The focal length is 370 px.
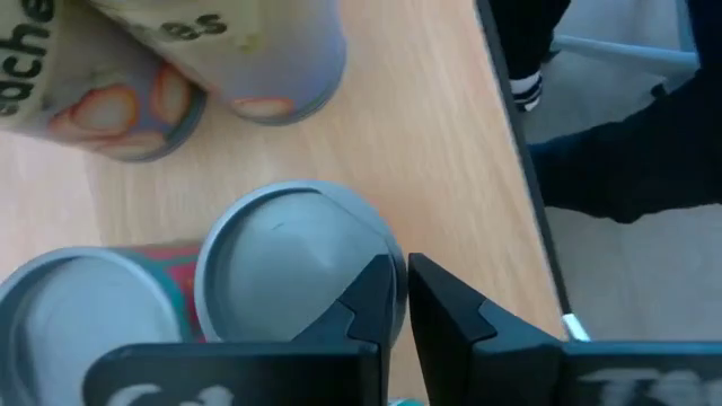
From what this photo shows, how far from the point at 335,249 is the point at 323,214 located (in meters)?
0.012

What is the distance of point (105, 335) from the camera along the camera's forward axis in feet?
0.387

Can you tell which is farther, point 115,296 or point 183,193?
point 183,193

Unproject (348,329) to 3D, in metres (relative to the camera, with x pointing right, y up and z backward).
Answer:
(-0.003, -0.021, -0.062)

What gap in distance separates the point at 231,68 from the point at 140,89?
47 millimetres

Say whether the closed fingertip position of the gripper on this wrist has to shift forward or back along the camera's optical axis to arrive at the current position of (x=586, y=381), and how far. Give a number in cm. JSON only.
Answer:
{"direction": "back", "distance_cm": 7.3}

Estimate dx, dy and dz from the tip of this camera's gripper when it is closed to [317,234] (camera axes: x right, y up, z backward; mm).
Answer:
(-25, 11, -5)

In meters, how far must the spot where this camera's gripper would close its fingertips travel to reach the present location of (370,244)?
0.012

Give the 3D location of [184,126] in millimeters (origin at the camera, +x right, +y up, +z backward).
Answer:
(-90, 40, -182)

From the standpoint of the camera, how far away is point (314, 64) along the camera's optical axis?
14.4cm

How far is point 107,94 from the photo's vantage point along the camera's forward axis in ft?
0.418

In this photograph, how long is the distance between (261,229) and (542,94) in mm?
1049

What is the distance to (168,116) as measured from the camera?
16.5cm

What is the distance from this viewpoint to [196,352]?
0.035m

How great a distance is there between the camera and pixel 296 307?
0.114m

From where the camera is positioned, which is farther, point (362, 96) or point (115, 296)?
point (362, 96)

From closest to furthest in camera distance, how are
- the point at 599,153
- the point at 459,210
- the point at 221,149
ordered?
the point at 459,210 < the point at 221,149 < the point at 599,153

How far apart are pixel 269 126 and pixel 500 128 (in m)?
0.108

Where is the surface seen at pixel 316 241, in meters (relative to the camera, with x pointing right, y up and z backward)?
(-0.015, -0.011, -0.115)

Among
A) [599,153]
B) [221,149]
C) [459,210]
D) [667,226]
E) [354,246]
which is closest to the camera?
[354,246]

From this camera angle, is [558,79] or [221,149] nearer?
[221,149]

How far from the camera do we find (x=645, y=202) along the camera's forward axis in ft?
1.632

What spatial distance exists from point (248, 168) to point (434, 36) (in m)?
0.108

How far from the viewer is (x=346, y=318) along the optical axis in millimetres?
67

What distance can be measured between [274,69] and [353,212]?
6.2 centimetres

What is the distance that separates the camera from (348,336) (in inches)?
2.37

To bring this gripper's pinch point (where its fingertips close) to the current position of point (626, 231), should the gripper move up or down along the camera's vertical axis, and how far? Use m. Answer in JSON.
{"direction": "down", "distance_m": 0.044}
